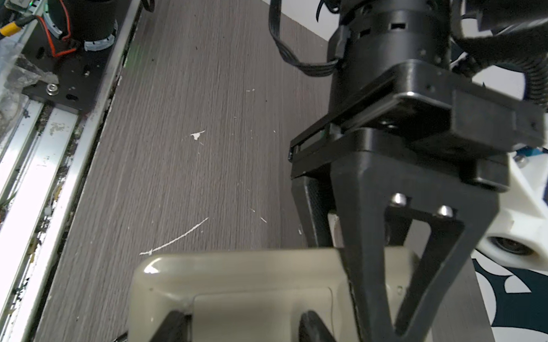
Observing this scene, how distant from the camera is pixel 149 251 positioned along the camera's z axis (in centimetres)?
26.2

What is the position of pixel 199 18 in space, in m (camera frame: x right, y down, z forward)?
(-0.116, -0.219, 0.417)

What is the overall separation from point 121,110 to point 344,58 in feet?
0.823

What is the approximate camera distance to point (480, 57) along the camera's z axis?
0.466 feet

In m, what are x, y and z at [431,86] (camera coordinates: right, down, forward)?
(0.051, -0.026, 0.099)

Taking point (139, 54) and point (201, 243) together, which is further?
point (139, 54)

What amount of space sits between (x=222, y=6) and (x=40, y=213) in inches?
15.42

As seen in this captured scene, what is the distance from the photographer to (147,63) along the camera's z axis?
1.098 ft

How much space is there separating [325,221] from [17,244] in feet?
0.782

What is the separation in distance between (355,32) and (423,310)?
0.122m

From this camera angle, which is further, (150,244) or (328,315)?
(150,244)

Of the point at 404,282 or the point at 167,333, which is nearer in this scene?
the point at 167,333

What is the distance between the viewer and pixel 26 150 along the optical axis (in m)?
0.228

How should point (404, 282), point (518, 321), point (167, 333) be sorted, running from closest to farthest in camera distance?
point (167, 333), point (404, 282), point (518, 321)

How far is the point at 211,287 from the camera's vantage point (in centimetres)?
10.1

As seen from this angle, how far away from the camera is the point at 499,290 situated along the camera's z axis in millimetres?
608

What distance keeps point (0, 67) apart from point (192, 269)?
286 mm

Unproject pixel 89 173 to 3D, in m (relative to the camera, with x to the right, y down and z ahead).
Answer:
(-0.178, 0.003, 0.254)

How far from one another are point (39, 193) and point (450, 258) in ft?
0.958

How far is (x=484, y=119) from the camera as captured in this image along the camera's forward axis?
4.11 inches

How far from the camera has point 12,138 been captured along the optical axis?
22.3cm

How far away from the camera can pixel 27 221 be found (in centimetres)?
21.2

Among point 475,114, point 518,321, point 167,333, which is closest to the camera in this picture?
point 167,333
